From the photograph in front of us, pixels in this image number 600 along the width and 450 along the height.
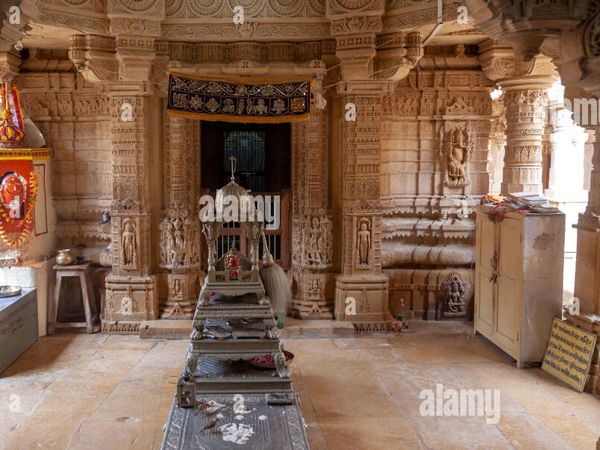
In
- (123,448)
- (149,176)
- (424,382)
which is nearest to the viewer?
(123,448)

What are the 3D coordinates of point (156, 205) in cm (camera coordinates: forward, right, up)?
(919, -227, 31)

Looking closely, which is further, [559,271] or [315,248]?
[315,248]

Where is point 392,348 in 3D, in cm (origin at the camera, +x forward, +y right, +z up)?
(823, 124, -170)

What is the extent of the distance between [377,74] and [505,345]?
4156 mm

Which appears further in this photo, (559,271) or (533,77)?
(533,77)

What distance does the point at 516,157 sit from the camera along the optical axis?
934 centimetres

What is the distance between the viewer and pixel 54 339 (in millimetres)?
8311

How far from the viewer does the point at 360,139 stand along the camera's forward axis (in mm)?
9158

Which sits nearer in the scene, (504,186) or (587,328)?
(587,328)

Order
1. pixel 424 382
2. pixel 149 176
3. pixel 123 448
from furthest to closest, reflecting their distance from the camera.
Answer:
1. pixel 149 176
2. pixel 424 382
3. pixel 123 448

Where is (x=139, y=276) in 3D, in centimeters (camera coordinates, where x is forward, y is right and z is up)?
(890, -246, -79)

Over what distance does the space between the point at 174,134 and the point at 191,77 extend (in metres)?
1.20

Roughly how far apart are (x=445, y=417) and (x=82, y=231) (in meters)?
6.60

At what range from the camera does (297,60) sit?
9202mm

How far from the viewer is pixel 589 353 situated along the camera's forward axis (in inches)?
268

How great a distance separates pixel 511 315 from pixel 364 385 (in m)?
2.30

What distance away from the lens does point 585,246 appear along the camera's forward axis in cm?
708

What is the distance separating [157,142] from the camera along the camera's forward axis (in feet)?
30.1

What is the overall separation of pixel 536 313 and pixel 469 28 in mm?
4007

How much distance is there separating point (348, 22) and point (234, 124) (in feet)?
8.59

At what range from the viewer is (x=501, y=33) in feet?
9.14

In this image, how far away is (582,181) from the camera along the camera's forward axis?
479 inches
